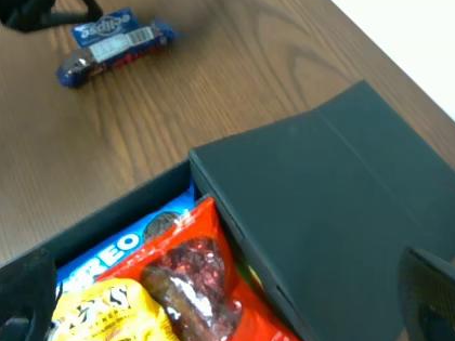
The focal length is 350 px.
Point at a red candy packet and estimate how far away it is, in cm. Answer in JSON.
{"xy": [182, 266], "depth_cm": 26.7}
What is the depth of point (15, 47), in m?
0.429
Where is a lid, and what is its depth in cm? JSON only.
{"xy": [338, 192], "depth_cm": 33.4}
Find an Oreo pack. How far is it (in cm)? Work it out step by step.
Location: (78, 273)
Opposite edges: (62, 285), (194, 200)
Span in pixels = sqrt((194 - 62)^2 + (285 - 200)^2) = 157 px
True span ≈ 12.4 cm
Distance from the camera = focal length * true span / span in pixels = 350 * 12.4 / 157 = 27.6 cm
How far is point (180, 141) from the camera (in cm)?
38.0
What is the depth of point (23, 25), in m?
0.270
